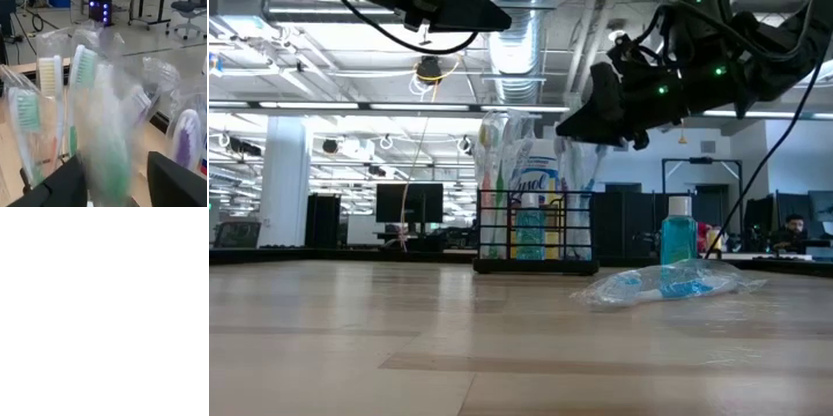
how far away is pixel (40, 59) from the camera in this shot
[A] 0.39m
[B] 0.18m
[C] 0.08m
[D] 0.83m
B

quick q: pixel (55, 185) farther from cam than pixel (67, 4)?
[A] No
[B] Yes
A

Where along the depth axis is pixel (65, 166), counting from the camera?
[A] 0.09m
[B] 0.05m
A

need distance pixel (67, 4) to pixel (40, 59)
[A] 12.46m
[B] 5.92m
B

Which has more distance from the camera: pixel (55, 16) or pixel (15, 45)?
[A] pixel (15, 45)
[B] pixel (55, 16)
B

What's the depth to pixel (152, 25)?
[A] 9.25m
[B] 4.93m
B

